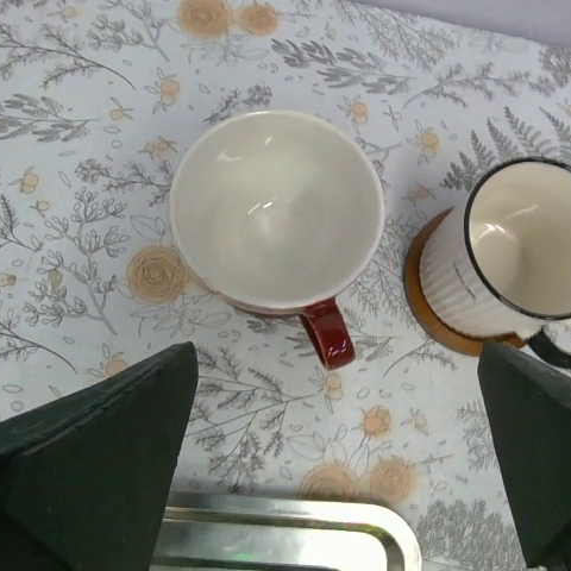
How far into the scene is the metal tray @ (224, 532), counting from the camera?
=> 31.2 centimeters
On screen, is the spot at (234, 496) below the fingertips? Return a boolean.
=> true
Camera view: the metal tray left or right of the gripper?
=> left
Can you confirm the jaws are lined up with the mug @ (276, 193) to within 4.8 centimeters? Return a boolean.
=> false
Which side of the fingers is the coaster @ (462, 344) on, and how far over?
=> right: 8.2 centimeters
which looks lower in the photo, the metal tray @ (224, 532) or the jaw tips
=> the metal tray @ (224, 532)
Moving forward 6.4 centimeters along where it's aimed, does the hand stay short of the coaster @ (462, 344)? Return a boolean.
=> true
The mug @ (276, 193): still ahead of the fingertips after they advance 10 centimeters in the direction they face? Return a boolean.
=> true
